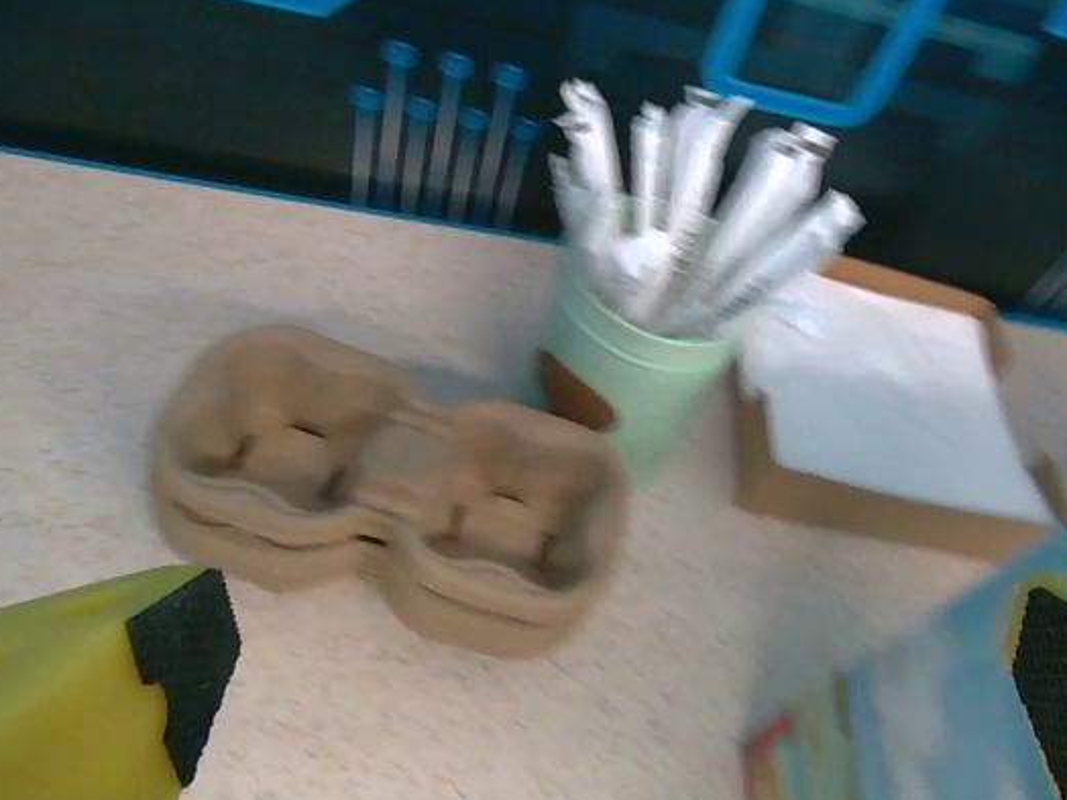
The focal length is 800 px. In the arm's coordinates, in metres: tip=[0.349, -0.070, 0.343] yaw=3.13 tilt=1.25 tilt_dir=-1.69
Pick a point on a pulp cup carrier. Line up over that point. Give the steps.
Pulp cup carrier: pixel (391, 485)
Where the gripper would land: below the image
Offset right in the image ≈ -0.032 m
Offset up in the image ≈ 0.152 m
Image right, in the arm's axes = (cos(yaw), sin(yaw)) = (cos(3.13), sin(3.13)) = (-1.000, 0.012)
Image up, in the arm's axes = (-sin(yaw), cos(yaw)) = (-0.012, -1.000)
Move = offset right × image right + offset up × image up = -0.032 × (-1.000, 0.012) + 0.152 × (-0.012, -1.000) = (0.030, -0.152) m
New position = tip + move = (0.349, -0.070) + (0.030, -0.152) = (0.379, -0.222) m
Distance to move = √(0.030² + (-0.152)²) = 0.155 m
Lined up before moving (within 0.02 m)? 0.155 ≥ 0.02, so no
